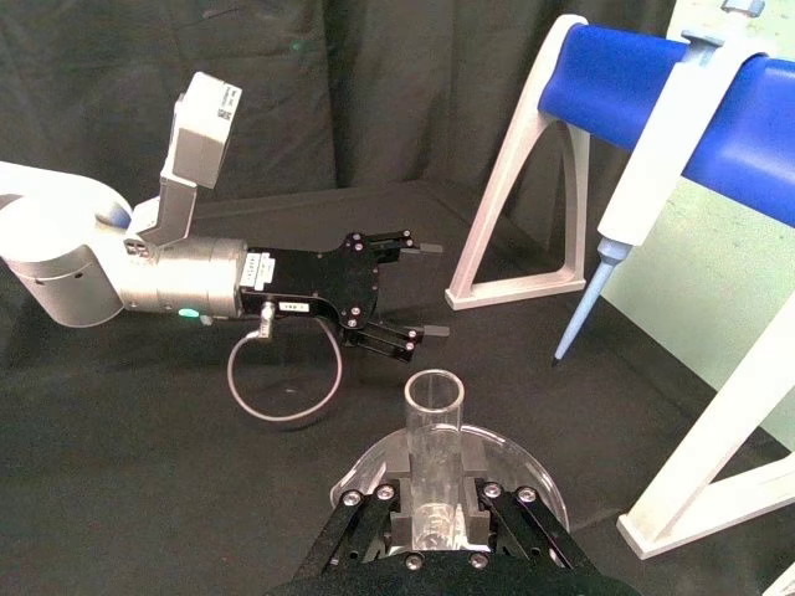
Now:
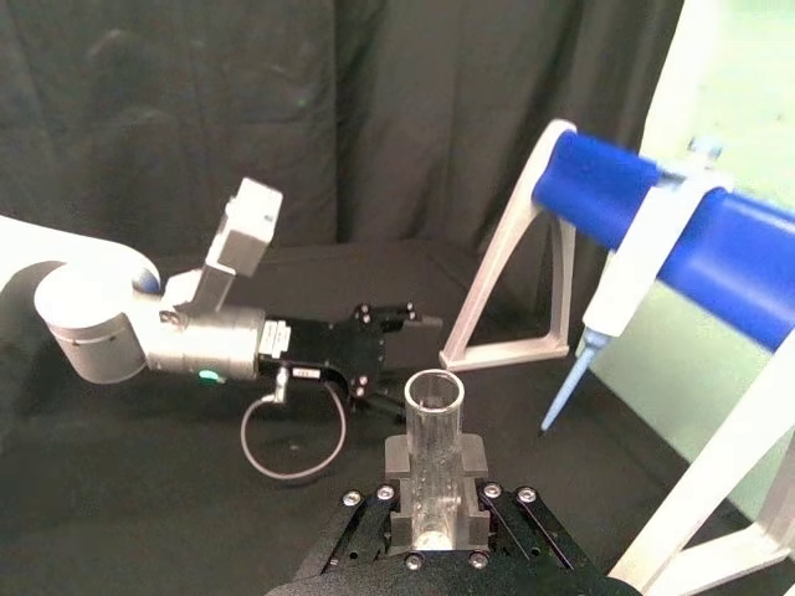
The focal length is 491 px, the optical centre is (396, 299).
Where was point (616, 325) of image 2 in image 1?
[637, 234]
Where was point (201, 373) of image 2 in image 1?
[181, 311]
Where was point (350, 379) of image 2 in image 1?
[342, 310]
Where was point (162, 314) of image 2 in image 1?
[127, 245]
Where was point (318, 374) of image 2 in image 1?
[307, 308]
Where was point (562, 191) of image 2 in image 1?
[572, 95]
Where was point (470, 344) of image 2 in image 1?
[476, 281]
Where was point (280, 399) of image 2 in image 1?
[265, 334]
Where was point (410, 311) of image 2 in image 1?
[407, 238]
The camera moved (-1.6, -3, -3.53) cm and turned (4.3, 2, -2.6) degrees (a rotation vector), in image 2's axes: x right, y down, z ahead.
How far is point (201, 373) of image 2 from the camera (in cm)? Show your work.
Match in image 1: (181, 311)
Lens distortion: small
Without the rotation = (181, 311) rotated by (-4.3, -2, 2.6) degrees = (158, 338)
Shift in x = 158 − 201 = -43 px
Pixels from centre = 158 − 396 = -238 px
Depth = (focal length × move right − pixels from centre × move ahead) / shift = (491 × (-1.6) − (-238) × (-3.53)) / (-43) = (-785.6 − 840.14) / (-43) = -1625.74 / (-43) = 37.8 cm
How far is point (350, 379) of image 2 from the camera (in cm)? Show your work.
Match in image 1: (342, 310)
Lens distortion: small
Without the rotation = (342, 310) rotated by (-4.3, -2, 2.6) degrees = (323, 344)
Shift in y = 344 − 379 = -35 px
Pixels from centre = 344 − 299 = 45 px
Depth = (focal length × move down − pixels from centre × move ahead) / shift = (491 × (-3) − 45 × (-3.53)) / (-35) = (-1473 − (-158.85)) / (-35) = -1314.15 / (-35) = 37.5 cm
